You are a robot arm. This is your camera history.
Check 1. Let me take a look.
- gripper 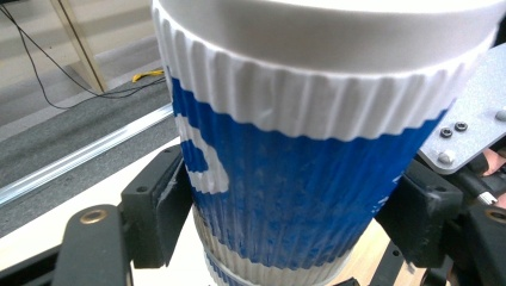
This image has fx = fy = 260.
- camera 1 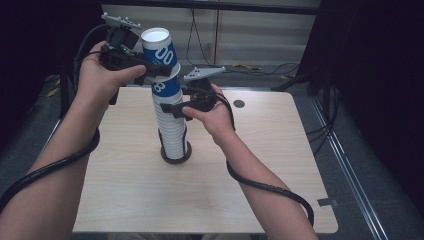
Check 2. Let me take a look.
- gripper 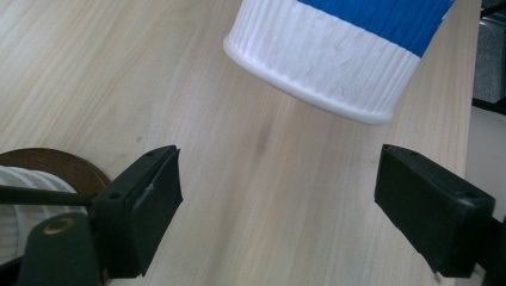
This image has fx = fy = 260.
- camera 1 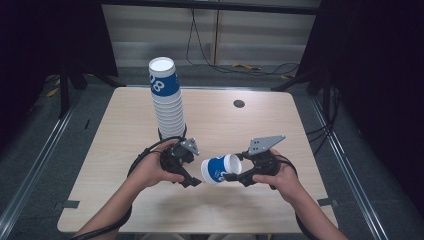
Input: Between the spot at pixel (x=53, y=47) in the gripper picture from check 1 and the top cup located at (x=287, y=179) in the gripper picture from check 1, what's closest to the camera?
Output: The top cup located at (x=287, y=179) in the gripper picture from check 1 is closer.
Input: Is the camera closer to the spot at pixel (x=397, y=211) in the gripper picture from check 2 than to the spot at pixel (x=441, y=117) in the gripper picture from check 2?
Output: Yes
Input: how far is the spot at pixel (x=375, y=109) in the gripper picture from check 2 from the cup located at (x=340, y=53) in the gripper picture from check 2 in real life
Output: It comes to 0.9 in.
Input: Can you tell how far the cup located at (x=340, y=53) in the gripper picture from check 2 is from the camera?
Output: I'd estimate 2.8 in.
